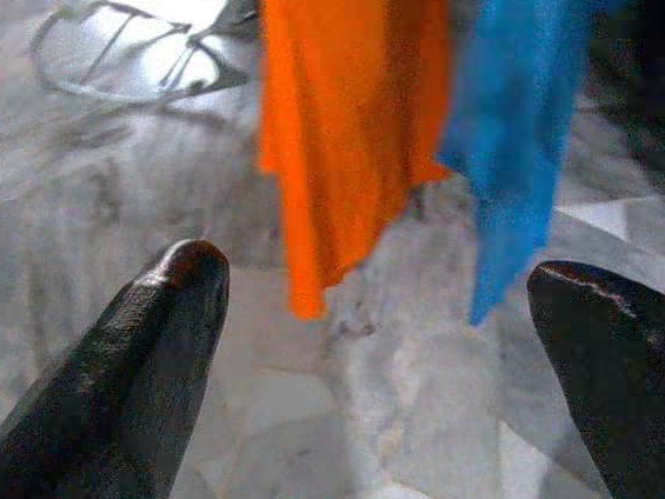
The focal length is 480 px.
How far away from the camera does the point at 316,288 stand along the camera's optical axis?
61.2 cm

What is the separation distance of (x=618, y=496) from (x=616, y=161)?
112.3cm

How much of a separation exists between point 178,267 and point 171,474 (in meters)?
0.034

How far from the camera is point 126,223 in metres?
1.078

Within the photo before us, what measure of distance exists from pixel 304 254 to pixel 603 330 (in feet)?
1.631

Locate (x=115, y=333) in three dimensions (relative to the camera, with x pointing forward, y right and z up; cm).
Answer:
(6.7, -3.0, -1.2)

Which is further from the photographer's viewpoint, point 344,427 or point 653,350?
point 344,427

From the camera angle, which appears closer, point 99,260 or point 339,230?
point 339,230

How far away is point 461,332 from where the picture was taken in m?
0.830

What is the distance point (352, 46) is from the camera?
471mm

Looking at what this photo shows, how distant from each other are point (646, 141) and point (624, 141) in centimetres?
4.6

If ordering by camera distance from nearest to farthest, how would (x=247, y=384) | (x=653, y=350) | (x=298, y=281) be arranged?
(x=653, y=350), (x=298, y=281), (x=247, y=384)

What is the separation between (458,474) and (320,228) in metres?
0.436

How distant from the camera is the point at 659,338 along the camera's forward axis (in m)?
0.066

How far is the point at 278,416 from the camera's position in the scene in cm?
79.7

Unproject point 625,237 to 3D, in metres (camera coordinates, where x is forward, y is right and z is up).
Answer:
(0.905, 0.569, 0.024)

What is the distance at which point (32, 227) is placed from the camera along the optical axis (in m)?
1.113

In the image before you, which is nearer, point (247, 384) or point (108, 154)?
point (247, 384)

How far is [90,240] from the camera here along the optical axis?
3.485 feet

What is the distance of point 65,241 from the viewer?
107.1 centimetres

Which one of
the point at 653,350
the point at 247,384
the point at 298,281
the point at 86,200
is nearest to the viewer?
the point at 653,350

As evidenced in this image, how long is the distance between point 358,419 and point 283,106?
530 mm

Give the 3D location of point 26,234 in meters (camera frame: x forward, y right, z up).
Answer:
(1.103, -0.692, 0.033)
